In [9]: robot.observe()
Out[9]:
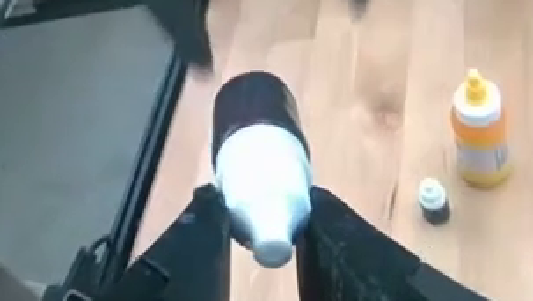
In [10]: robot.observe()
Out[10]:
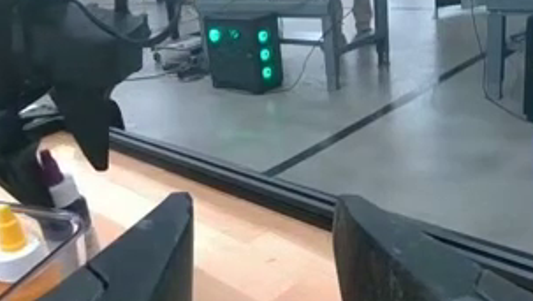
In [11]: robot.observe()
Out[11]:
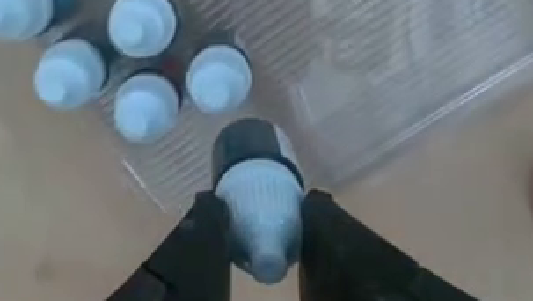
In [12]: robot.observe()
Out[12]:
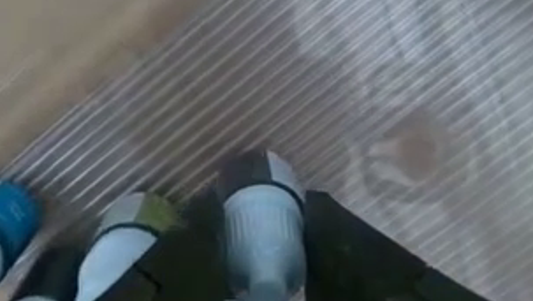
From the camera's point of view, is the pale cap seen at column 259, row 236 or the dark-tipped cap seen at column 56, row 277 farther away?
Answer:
The dark-tipped cap is more distant.
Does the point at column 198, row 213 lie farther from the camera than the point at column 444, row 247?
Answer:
No.
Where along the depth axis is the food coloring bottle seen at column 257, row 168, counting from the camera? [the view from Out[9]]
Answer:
Estimated at 0.10 m.
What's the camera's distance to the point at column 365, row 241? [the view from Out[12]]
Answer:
The depth is 0.09 m.
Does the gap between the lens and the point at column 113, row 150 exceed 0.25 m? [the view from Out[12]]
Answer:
No.
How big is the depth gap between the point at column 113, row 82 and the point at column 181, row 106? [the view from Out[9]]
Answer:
It's 1.22 m deeper.
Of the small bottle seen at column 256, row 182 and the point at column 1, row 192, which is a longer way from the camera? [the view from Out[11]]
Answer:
It would be the point at column 1, row 192.
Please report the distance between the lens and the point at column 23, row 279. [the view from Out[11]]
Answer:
Roughly 0.21 m.
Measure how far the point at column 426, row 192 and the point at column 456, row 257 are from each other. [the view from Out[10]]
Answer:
Estimated: 2.22 m.
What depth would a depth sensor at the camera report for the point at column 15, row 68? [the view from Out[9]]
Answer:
Somewhere near 2.05 m.
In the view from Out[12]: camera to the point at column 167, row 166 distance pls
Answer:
Approximately 0.13 m.
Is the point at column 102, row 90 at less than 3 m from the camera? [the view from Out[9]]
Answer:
Yes.
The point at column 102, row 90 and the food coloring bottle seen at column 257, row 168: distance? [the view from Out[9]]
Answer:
The distance is about 1.81 m.
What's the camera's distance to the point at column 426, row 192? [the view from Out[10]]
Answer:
2.22 m, roughly.
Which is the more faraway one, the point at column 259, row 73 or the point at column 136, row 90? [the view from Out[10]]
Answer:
The more distant is the point at column 136, row 90.
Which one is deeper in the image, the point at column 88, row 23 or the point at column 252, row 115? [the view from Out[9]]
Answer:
It's the point at column 88, row 23.
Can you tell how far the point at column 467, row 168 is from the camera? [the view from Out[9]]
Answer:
Roughly 0.43 m.
